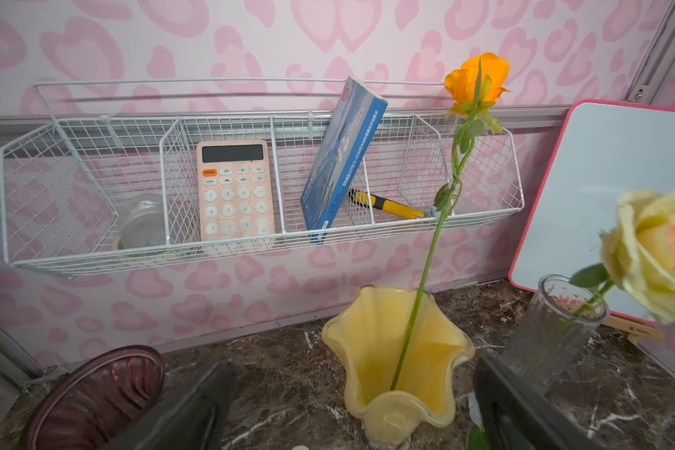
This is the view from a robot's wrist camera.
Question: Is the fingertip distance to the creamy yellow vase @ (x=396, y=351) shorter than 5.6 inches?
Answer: No

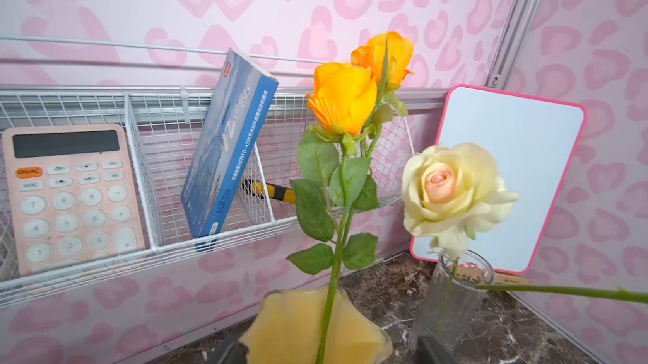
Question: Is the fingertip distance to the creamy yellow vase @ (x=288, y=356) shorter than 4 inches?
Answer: No

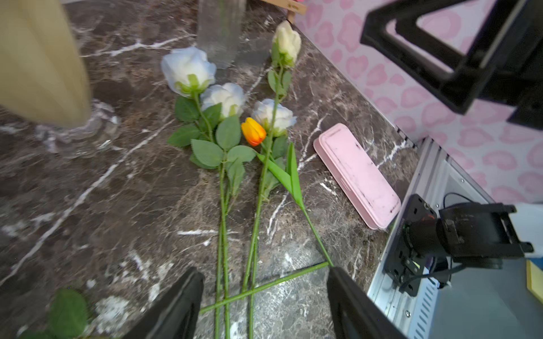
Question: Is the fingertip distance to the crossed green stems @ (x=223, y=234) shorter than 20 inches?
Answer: Yes

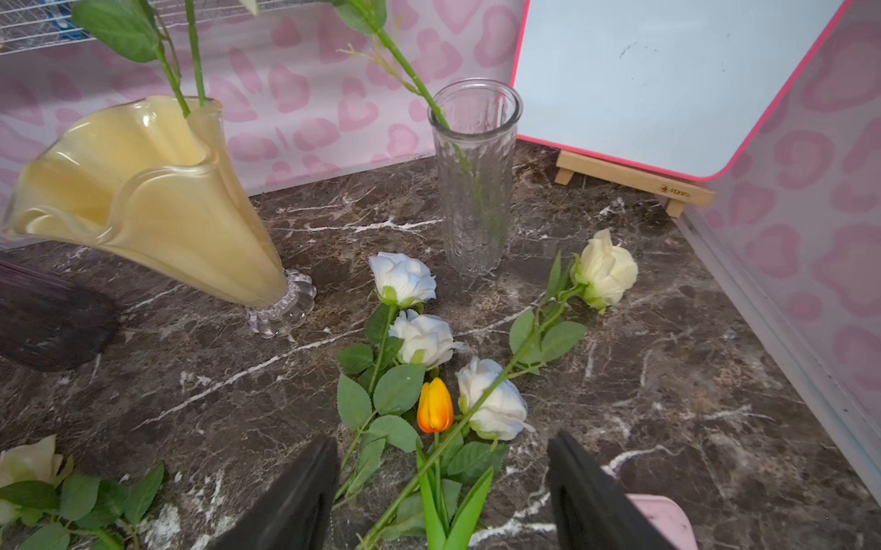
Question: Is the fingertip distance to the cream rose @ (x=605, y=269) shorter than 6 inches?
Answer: No

